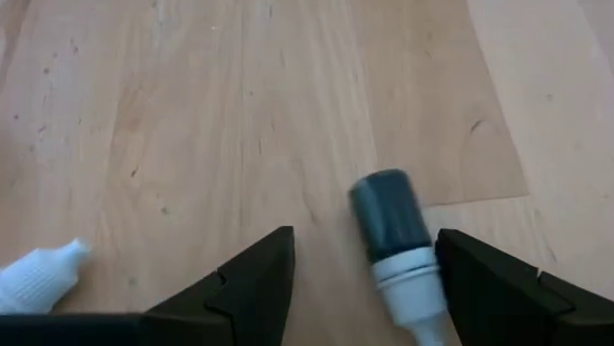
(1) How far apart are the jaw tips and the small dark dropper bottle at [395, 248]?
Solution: Roughly 1.5 cm
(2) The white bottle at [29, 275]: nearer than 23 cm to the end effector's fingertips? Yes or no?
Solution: Yes
